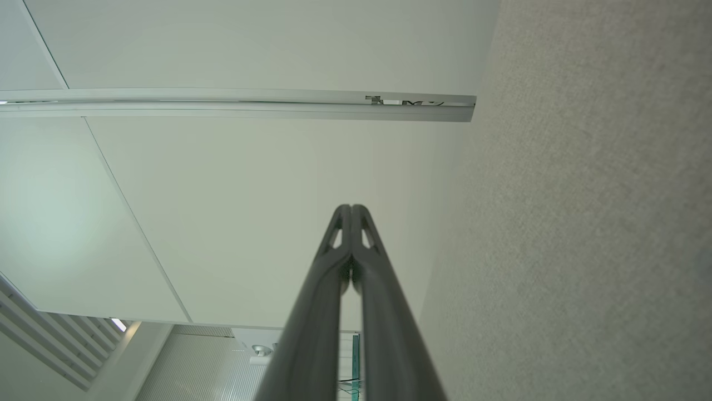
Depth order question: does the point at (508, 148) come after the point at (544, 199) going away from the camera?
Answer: Yes.
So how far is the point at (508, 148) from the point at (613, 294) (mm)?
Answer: Around 154 mm.
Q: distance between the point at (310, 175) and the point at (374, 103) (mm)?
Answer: Around 268 mm.
